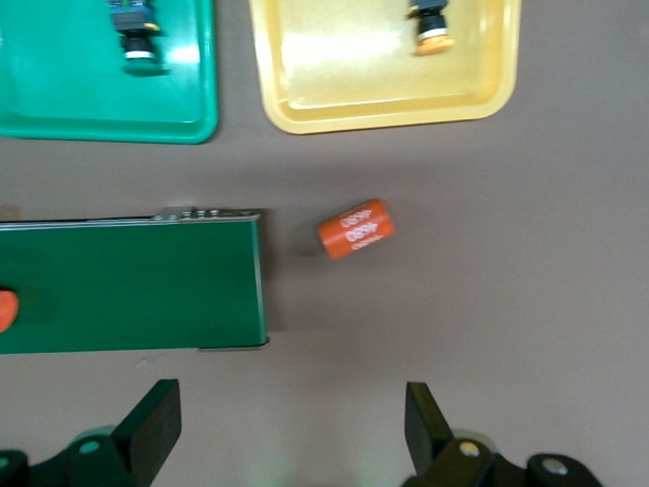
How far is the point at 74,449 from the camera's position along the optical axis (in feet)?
0.342

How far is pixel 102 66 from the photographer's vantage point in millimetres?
435

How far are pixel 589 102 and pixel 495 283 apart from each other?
23.6 cm

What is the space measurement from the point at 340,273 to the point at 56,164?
1.176 ft

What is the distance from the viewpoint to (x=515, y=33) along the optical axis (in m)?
0.413

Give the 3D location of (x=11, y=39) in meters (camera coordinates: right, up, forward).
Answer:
(-0.328, 0.213, 0.425)

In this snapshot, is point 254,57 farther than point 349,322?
No

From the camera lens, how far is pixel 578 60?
1.457 ft

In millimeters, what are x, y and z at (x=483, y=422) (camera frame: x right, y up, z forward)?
(238, -266, 604)

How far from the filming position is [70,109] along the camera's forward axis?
1.470 feet

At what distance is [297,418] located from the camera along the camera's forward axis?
0.594 metres

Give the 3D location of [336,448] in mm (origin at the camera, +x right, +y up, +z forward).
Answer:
(18, -311, 615)

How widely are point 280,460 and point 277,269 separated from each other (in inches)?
12.38

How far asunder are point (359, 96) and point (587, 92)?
25.6cm

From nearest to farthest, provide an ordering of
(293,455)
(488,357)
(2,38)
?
(2,38)
(488,357)
(293,455)

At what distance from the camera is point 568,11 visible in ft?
1.406

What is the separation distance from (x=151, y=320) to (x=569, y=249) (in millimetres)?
516

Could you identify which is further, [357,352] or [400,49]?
[357,352]

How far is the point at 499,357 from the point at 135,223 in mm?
499

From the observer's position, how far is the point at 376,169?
479mm

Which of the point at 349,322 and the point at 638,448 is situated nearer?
the point at 349,322

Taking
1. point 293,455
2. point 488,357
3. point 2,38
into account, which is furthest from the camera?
point 293,455

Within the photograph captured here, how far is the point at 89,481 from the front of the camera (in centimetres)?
9.3
